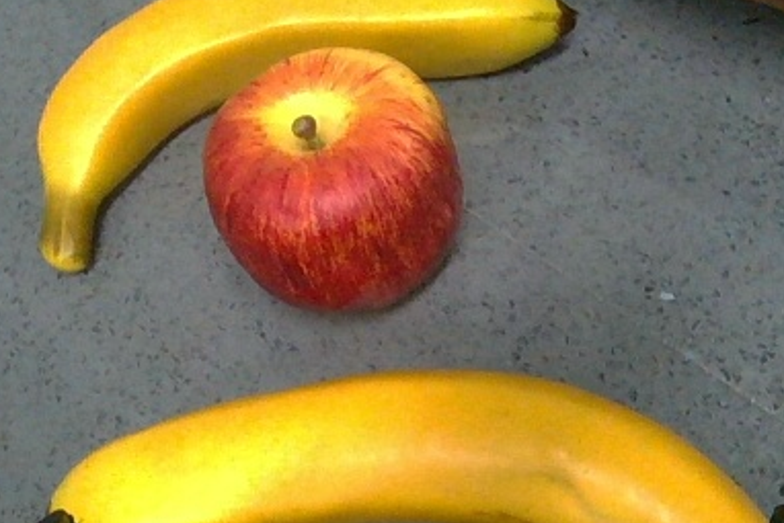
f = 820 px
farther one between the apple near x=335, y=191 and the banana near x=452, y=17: banana
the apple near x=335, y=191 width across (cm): 6.7
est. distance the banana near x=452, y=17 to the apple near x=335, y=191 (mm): 99
